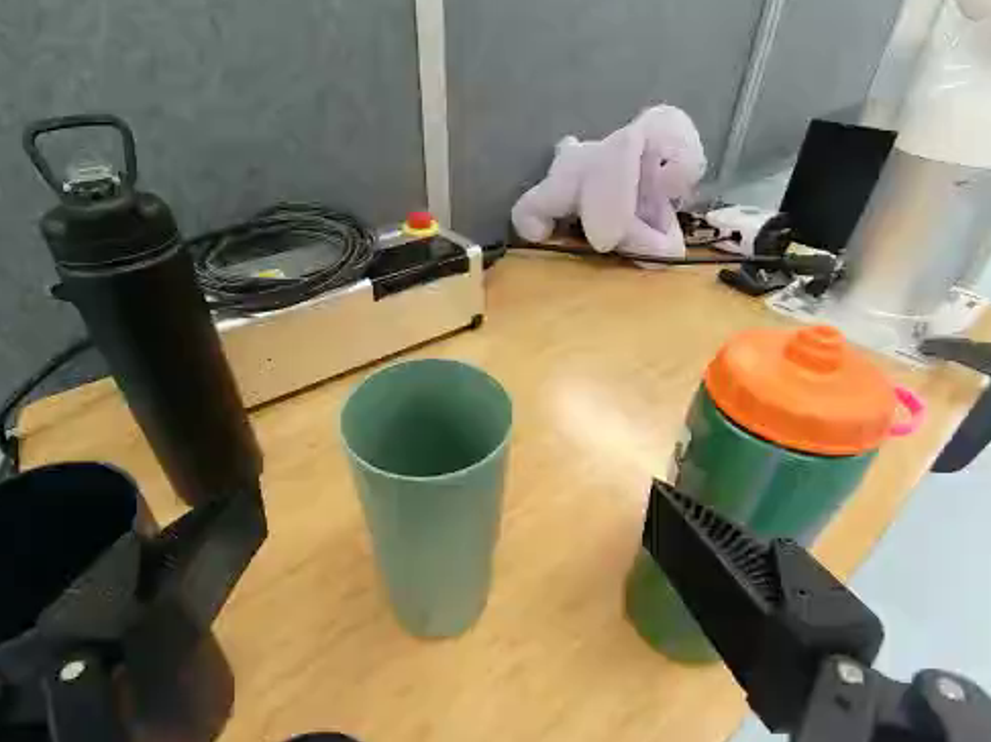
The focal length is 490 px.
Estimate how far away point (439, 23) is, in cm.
60.4
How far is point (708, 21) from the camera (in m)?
0.905
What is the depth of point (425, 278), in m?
0.528
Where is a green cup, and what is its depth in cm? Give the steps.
Location: (427, 425)
Edge pixels: (426, 359), (426, 637)
Size in the image = 637 - 359 = 278 px
True size ≈ 17.3 cm
Depth = focal length · true size / size in the image = 490 · 17.3 / 278 = 30.5 cm
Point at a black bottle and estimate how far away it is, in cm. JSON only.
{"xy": [115, 241], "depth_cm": 27.5}
